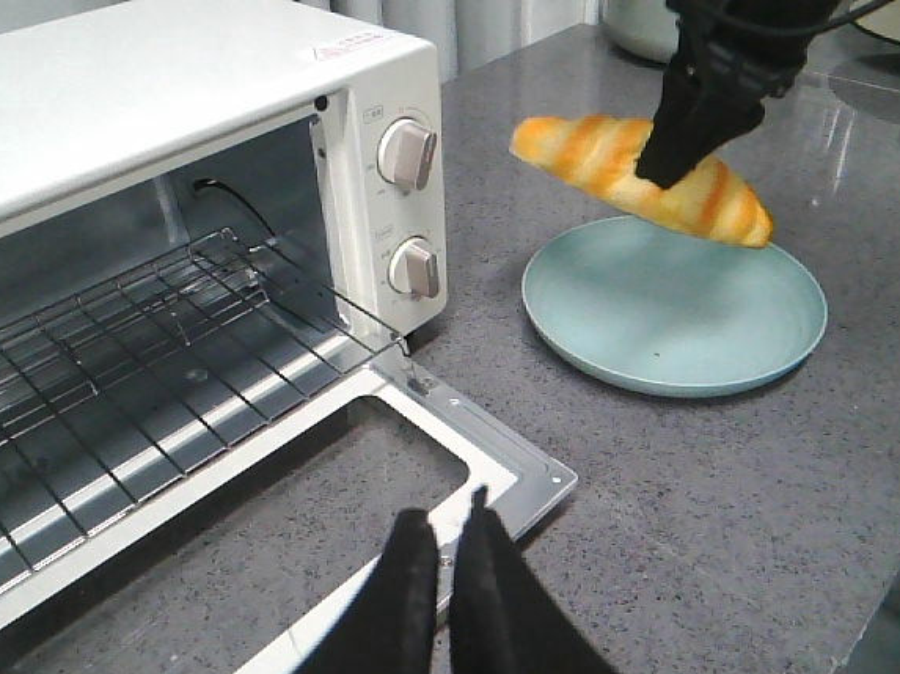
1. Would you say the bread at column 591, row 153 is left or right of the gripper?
right
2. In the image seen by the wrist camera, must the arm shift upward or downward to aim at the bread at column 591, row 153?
up
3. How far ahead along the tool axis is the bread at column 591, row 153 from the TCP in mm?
351
